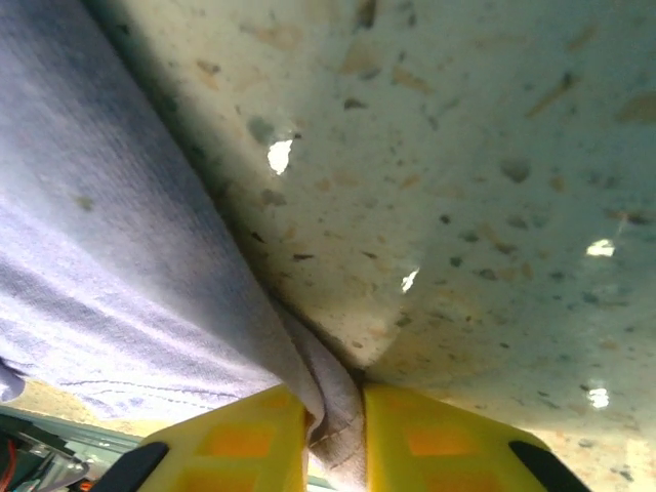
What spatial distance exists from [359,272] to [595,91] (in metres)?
0.04

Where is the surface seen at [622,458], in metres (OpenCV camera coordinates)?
(0.058, 0.041, 0.079)

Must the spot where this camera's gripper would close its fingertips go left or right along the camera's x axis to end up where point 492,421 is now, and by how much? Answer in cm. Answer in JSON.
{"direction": "right", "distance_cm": 2.7}

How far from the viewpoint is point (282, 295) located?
2.84 inches

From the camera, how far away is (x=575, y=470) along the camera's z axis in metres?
0.09

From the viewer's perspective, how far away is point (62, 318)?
100 mm

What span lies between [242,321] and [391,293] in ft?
0.09

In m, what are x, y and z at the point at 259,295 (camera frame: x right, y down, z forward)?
(-0.012, 0.008, 0.068)

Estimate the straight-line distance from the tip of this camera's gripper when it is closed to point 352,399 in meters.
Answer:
0.01

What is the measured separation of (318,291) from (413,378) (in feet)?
0.10

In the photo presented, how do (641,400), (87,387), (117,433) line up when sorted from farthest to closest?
(117,433)
(87,387)
(641,400)

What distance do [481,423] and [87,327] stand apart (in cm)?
9.4

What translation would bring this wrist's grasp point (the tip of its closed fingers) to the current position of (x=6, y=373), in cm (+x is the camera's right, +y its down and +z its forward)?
(-13.6, 1.7, 7.2)

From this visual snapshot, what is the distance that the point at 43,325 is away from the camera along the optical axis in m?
0.11

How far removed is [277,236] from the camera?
6.0 cm

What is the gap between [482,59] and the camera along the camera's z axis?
3.4 cm

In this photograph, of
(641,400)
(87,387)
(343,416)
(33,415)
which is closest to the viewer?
(641,400)

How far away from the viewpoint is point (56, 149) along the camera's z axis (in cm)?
5.3

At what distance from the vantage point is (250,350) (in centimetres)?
7.3

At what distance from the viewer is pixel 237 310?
0.224 feet

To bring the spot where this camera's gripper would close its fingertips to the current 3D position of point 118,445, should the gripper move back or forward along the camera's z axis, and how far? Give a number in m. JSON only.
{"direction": "forward", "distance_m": 0.205}

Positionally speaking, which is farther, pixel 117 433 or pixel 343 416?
pixel 117 433

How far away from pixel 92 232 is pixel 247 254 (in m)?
0.03

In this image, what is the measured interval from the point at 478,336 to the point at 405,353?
15mm

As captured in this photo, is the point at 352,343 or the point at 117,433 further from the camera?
the point at 117,433

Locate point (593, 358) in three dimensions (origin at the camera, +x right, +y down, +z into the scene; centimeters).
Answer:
(3.9, 1.6, 5.9)

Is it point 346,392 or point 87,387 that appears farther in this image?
point 87,387
